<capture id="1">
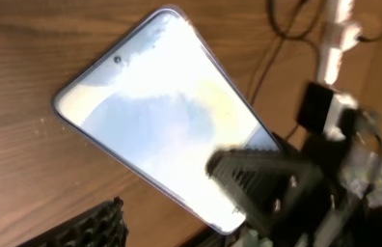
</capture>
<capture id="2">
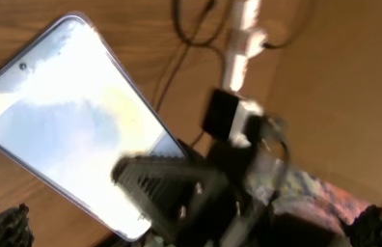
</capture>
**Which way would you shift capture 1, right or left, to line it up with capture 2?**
left

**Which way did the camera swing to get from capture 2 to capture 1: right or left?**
left

